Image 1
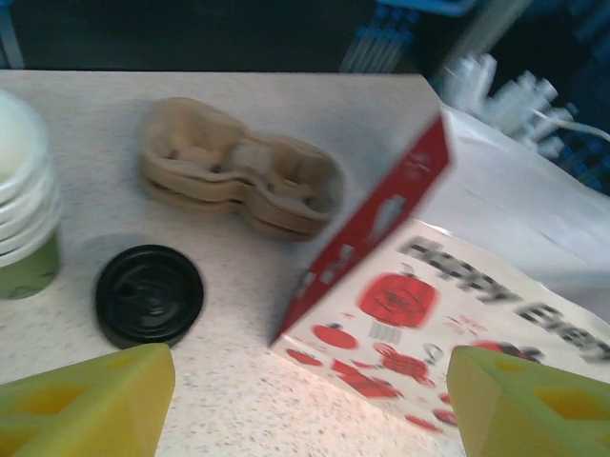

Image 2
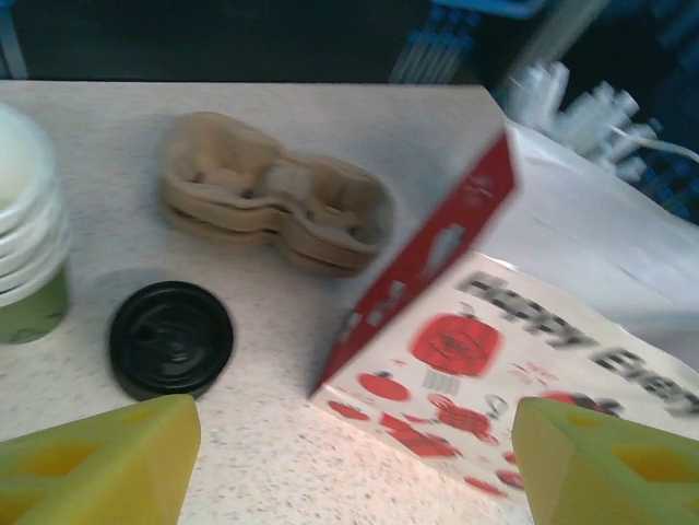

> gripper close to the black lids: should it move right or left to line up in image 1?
left
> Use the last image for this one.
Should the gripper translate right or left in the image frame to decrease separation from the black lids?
left
